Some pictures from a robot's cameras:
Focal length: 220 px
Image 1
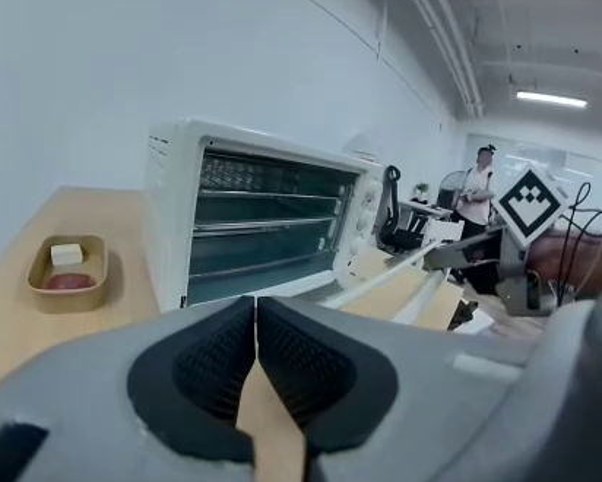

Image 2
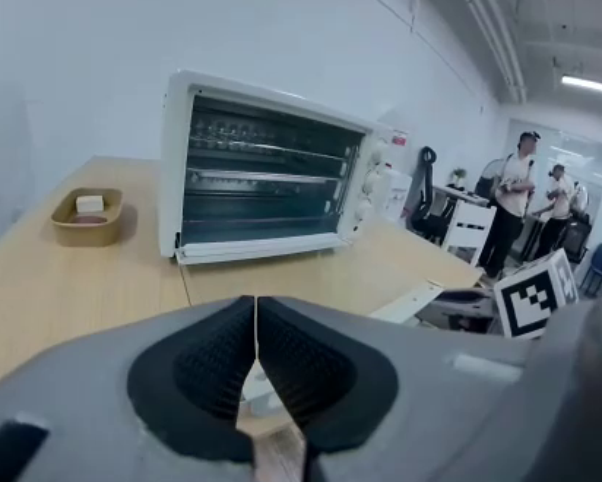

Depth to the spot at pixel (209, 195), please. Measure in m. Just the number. 0.303
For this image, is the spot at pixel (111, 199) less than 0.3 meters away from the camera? no
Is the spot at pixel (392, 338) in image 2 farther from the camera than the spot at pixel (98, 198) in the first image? no
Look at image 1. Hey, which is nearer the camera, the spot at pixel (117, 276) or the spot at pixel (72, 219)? spot at pixel (117, 276)
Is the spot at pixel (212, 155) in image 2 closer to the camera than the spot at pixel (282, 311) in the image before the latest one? no
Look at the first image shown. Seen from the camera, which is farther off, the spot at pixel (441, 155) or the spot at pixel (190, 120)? spot at pixel (441, 155)
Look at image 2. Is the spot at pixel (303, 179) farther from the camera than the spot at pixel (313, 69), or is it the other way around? spot at pixel (313, 69)
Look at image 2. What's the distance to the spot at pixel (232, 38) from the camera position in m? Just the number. 0.769
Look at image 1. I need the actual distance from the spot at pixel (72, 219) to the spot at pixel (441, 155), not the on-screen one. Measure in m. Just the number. 4.759
